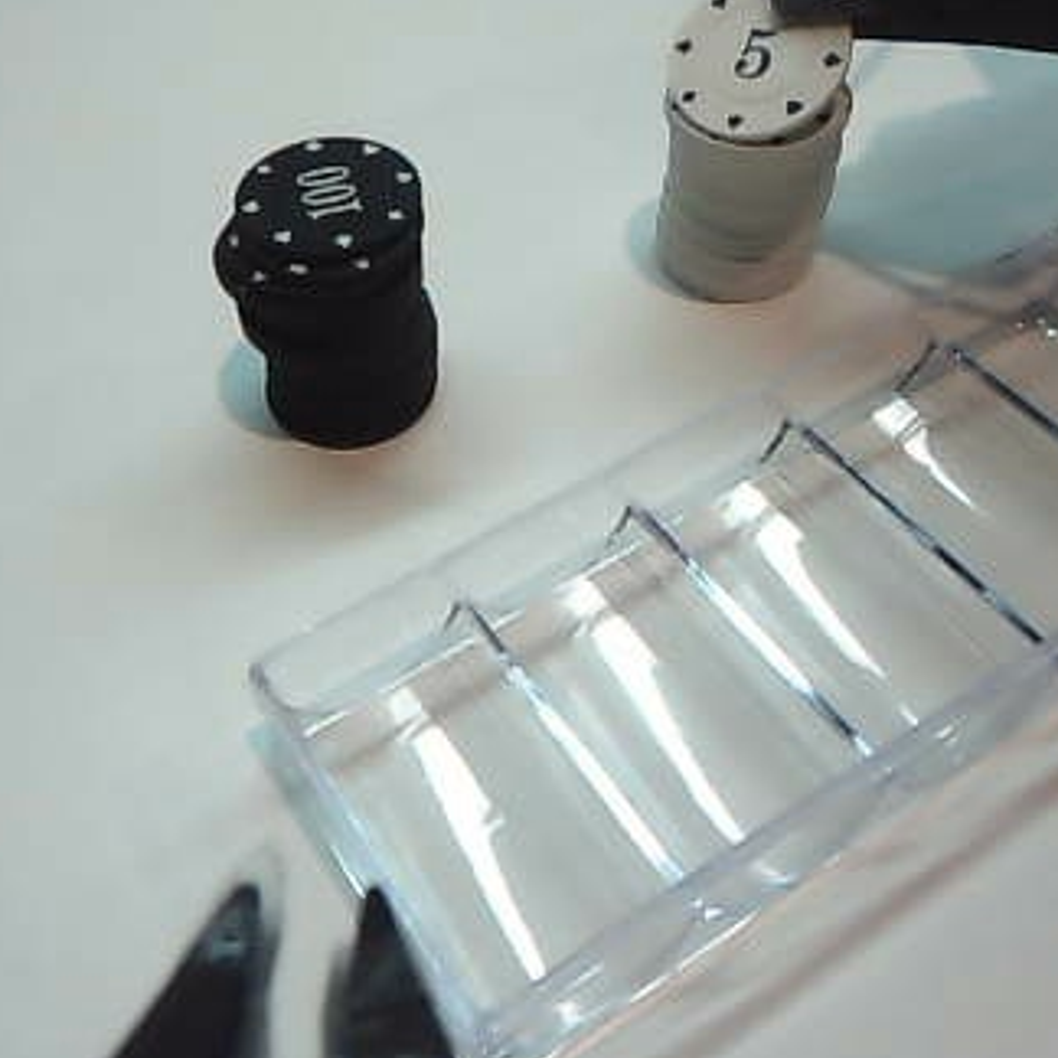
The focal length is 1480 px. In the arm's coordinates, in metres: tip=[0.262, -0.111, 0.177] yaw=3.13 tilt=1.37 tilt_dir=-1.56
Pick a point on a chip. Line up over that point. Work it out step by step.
Chip: at (752, 60)
Where the gripper would land: below the image
Error right in the image ≈ 0.063 m
Error up in the image ≈ 0.235 m
Image right, in the arm's axes = (cos(yaw), sin(yaw)) = (cos(3.13), sin(3.13)) = (-1.000, 0.012)
Image up, in the arm's axes = (-sin(yaw), cos(yaw)) = (-0.012, -1.000)
Move = error right × image right + error up × image up = 0.063 × (-1.000, 0.012) + 0.235 × (-0.012, -1.000) = (-0.066, -0.234) m
Goal = tip + move = (0.262, -0.111) + (-0.066, -0.234) = (0.196, -0.345) m
Distance to move = √((-0.066)² + (-0.234)²) = 0.243 m
Already lined up (within 0.02 m)? 0.243 ≥ 0.02, so no
